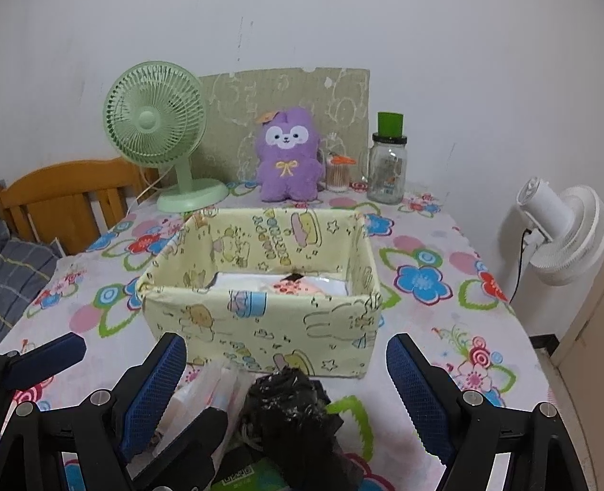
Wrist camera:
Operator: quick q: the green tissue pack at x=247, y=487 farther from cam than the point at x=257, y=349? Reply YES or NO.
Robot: NO.
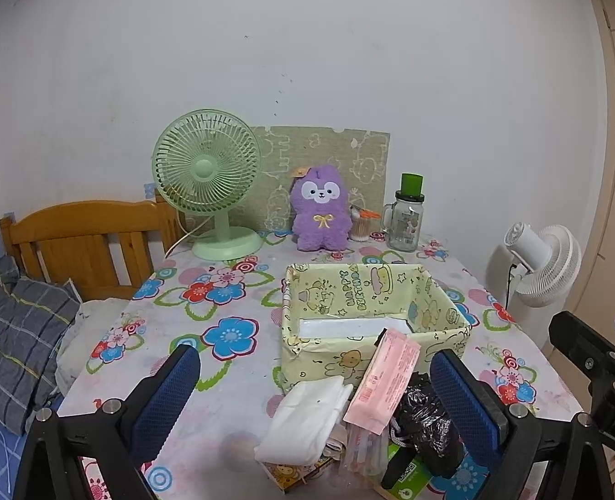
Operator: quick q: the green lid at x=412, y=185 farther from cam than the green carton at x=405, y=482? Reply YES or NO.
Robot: YES.
